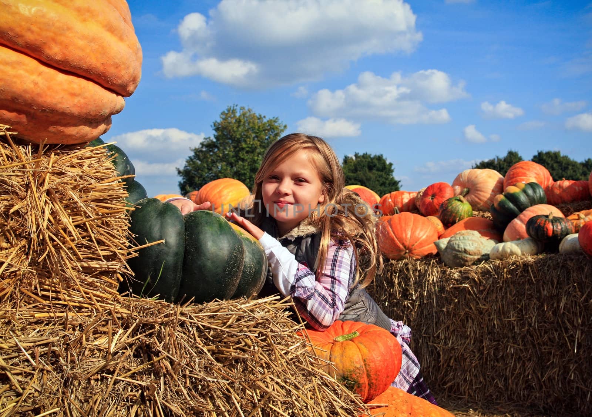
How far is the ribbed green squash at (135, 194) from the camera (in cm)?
184.6
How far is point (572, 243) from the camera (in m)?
4.320
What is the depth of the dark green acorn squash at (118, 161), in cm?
195.5
